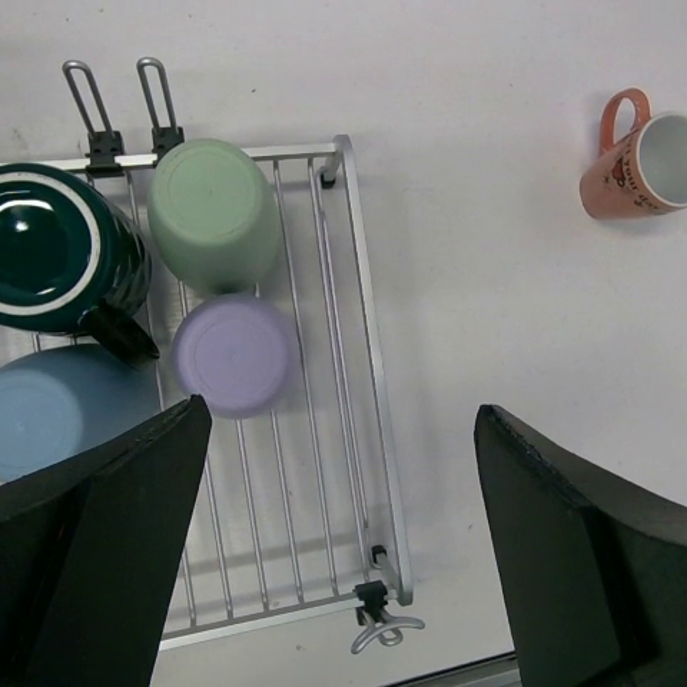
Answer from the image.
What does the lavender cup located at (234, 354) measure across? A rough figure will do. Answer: 2 inches
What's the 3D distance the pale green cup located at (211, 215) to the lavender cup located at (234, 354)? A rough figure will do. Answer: 3 inches
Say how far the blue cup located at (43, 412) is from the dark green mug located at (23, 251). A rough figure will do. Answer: 3 inches
